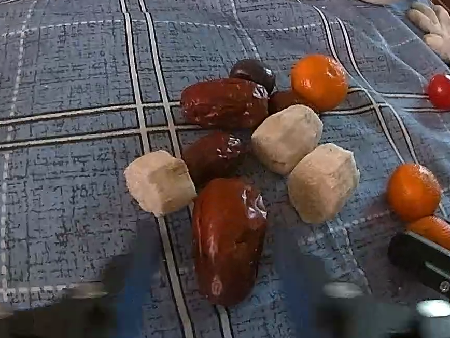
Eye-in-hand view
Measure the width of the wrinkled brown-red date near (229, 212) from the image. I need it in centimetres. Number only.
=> 2.5
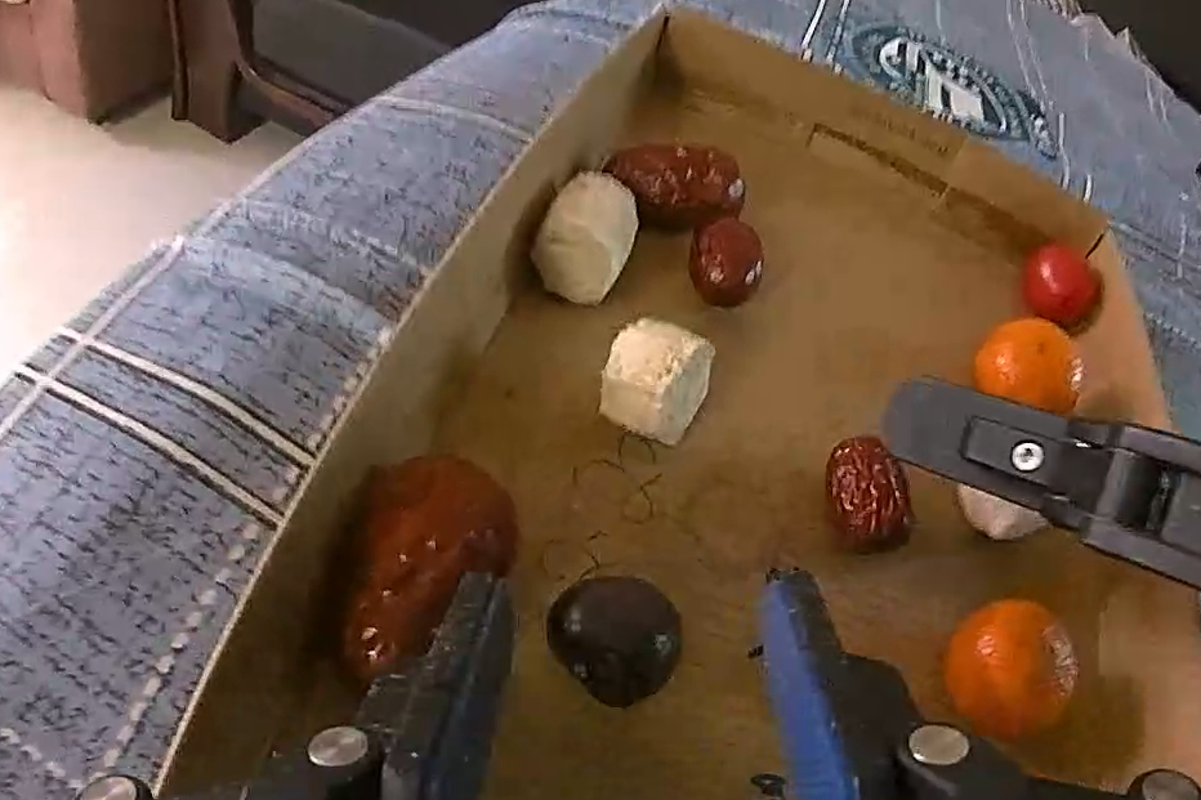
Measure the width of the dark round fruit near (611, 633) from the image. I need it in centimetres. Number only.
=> 2.6
